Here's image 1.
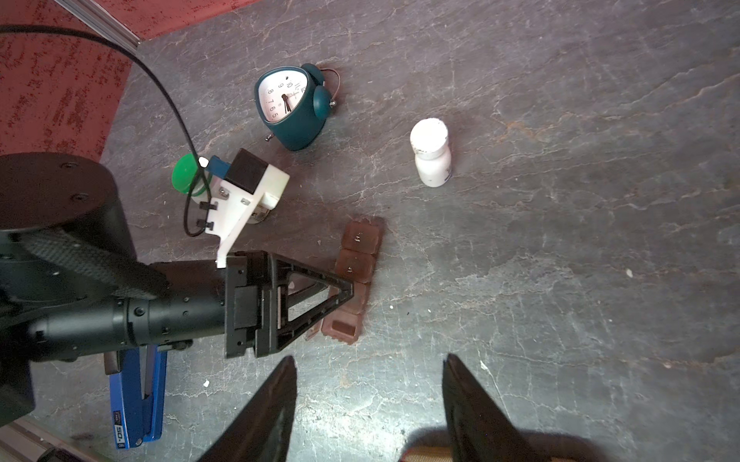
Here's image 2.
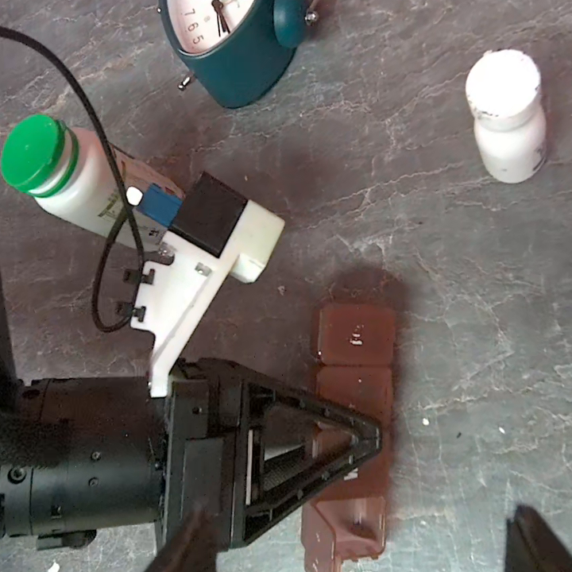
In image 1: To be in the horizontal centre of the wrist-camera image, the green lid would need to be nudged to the right.
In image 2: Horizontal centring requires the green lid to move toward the right.
